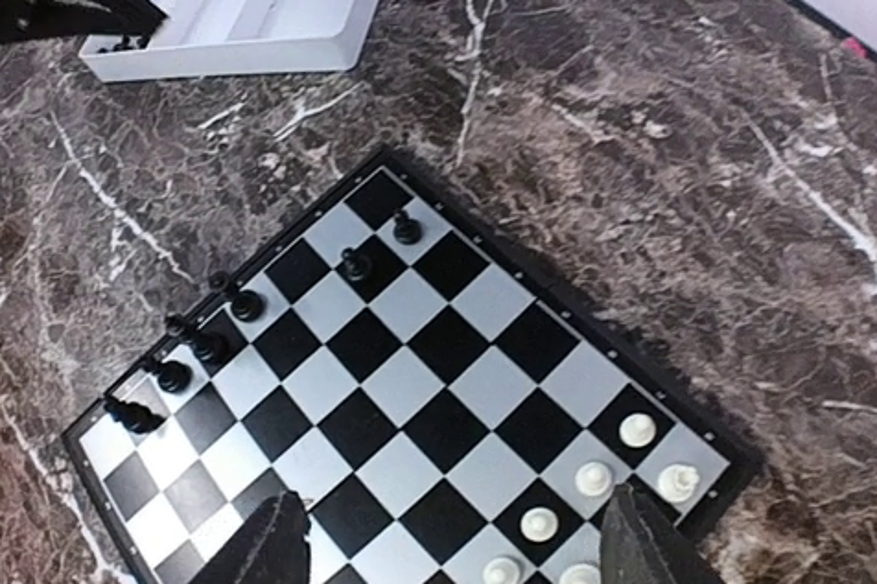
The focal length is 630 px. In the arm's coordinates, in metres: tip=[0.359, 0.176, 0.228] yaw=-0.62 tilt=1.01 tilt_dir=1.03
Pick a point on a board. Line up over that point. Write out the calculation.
Board: pixel (430, 400)
Going straight down, the gripper lands at: (511, 548)
Error right in the image ~ -0.038 m
Error up in the image ~ 0.074 m
Image right, in the arm's axes = (cos(yaw), sin(yaw)) = (cos(-0.62), sin(-0.62)) = (0.814, -0.581)
Image up, in the arm's axes = (-sin(yaw), cos(yaw)) = (0.581, 0.814)
Move = error right * image right + error up * image up = -0.038 * (0.814, -0.581) + 0.074 * (0.581, 0.814) = (0.012, 0.082) m
Target = tip + move = (0.359, 0.176) + (0.012, 0.082) = (0.371, 0.258) m
Distance to move = sqrt(0.012**2 + 0.082**2) = 0.083 m
Already lined up (within 0.02 m)? 0.083 >= 0.02, so no
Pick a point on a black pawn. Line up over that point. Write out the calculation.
Black pawn: pixel (245, 306)
Going straight down, the gripper lands at: (511, 548)
Error right in the image ~ -0.142 m
Error up in the image ~ 0.126 m
Image right, in the arm's axes = (cos(yaw), sin(yaw)) = (cos(-0.62), sin(-0.62)) = (0.814, -0.581)
Image up, in the arm's axes = (-sin(yaw), cos(yaw)) = (0.581, 0.814)
Move = error right * image right + error up * image up = -0.142 * (0.814, -0.581) + 0.126 * (0.581, 0.814) = (-0.042, 0.185) m
Target = tip + move = (0.359, 0.176) + (-0.042, 0.185) = (0.317, 0.361) m
Distance to move = sqrt((-0.042)**2 + 0.185**2) = 0.190 m
Already lined up (within 0.02 m)? 0.190 >= 0.02, so no
